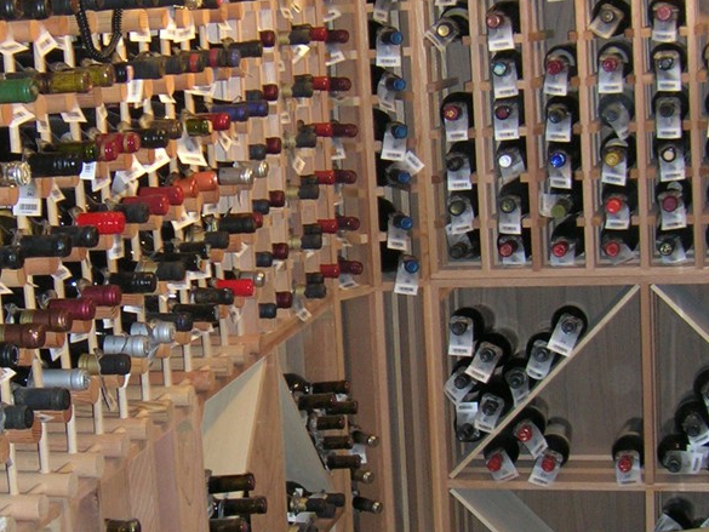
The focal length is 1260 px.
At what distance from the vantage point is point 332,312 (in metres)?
2.94

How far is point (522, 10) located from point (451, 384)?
94cm

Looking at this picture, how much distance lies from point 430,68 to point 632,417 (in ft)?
3.49

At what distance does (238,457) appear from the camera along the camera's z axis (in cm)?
239

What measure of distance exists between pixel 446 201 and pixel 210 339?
1.12 metres

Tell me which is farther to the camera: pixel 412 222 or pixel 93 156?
pixel 412 222

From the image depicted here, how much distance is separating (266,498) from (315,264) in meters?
0.67

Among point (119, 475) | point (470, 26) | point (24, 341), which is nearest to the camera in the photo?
point (24, 341)

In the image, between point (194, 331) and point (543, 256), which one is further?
point (543, 256)

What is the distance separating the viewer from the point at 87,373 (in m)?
1.67

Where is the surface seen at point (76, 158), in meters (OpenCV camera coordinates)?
(-0.35, -0.14, 1.57)

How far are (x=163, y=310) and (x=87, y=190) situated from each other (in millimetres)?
249

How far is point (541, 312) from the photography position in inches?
134

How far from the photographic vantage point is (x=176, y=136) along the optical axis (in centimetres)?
198

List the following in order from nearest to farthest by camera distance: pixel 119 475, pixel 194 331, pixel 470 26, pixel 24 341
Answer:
1. pixel 24 341
2. pixel 119 475
3. pixel 194 331
4. pixel 470 26

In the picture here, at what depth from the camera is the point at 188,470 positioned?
6.63 feet

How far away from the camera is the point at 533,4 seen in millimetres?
3052

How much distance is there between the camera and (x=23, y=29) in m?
1.49

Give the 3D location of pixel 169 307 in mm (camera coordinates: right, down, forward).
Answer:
(-307, 68, 2063)

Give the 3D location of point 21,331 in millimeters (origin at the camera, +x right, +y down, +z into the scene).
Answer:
(-388, 76, 1438)

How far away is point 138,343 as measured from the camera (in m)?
1.79

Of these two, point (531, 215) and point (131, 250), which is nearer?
point (131, 250)

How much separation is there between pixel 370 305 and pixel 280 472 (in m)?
0.67
